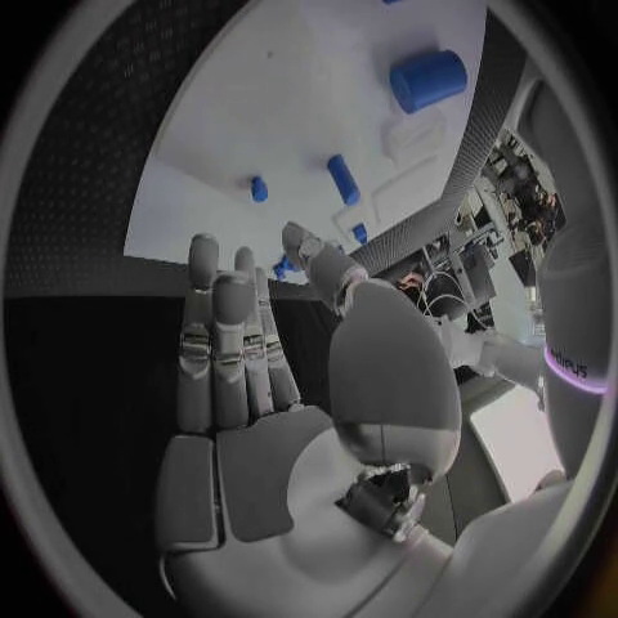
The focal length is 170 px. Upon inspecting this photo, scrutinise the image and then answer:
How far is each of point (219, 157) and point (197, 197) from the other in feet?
0.13

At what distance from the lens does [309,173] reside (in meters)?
0.15

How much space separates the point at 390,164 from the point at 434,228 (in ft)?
1.50

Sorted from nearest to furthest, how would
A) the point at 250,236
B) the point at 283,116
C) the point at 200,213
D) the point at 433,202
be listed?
the point at 283,116, the point at 200,213, the point at 250,236, the point at 433,202

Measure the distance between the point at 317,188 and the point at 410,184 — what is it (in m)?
0.16

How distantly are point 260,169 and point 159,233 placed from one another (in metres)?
0.11

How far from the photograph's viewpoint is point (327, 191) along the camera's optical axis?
0.611 feet

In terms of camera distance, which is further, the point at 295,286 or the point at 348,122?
the point at 295,286

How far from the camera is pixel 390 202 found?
0.819ft

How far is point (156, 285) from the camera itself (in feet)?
0.65

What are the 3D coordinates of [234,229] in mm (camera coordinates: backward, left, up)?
(-181, 81, 71)

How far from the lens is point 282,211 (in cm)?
19.0

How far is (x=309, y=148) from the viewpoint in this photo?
0.410 ft

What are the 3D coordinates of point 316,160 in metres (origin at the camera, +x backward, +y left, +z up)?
(-0.140, -0.009, 0.110)

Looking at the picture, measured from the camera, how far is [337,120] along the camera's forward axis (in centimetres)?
10.9

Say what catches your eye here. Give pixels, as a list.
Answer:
- board [309,104]

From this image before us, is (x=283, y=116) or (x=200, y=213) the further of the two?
(x=200, y=213)

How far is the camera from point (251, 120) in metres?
0.09
